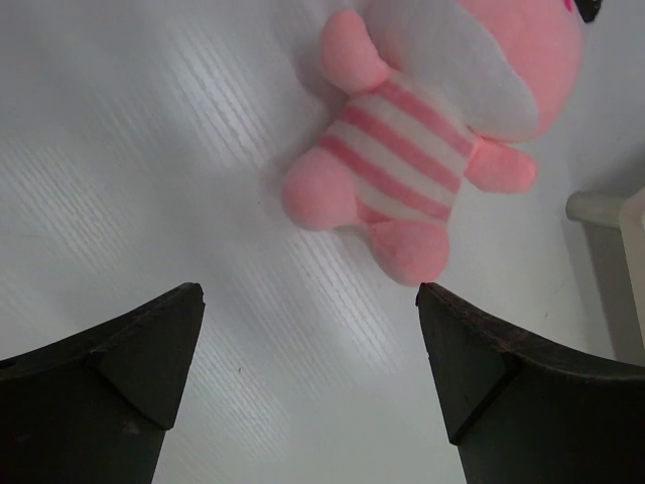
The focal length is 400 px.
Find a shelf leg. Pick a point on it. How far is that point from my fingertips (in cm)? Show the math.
Where the fingertips would meet: at (309, 290), depth ≈ 14.9 cm
Shelf leg: at (601, 206), depth ≈ 29.4 cm
Forward = object depth - fingertip depth = 29.4 - 14.9 = 14.5 cm
Right of the fingertips ≈ 21.3 cm
Down from the fingertips ≈ -4.7 cm
Total distance = sqrt(forward^2 + right^2 + down^2) = sqrt(14.5^2 + 21.3^2 + (-4.7)^2) = 26.2 cm
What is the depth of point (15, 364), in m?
0.07
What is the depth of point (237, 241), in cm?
23.4
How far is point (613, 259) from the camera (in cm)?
35.0
